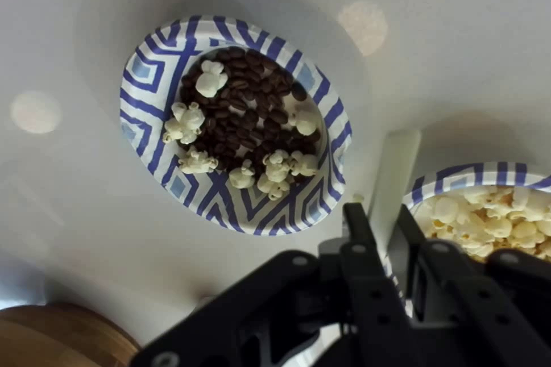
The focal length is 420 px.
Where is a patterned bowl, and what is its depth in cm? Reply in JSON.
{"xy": [240, 209], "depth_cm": 30.6}
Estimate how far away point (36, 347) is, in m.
0.478
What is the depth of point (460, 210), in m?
0.270
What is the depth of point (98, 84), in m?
0.304
